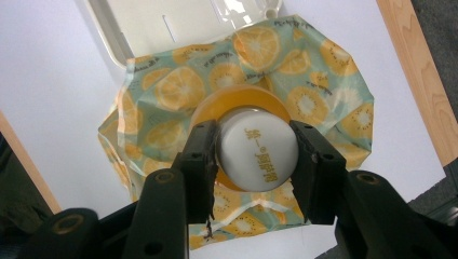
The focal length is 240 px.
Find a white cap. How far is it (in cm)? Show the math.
Pixel: (258, 149)
Endpoints: (257, 110), (257, 191)
Span in the image = 191 - 110 = 81 px
Actual span ≈ 3.2 cm
Distance from the camera = focal length * actual span / span in the image = 240 * 3.2 / 81 = 9.5 cm
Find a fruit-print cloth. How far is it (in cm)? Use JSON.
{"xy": [277, 56], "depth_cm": 25.0}
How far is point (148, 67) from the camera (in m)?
0.231
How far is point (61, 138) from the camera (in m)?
0.281
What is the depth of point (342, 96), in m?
0.243
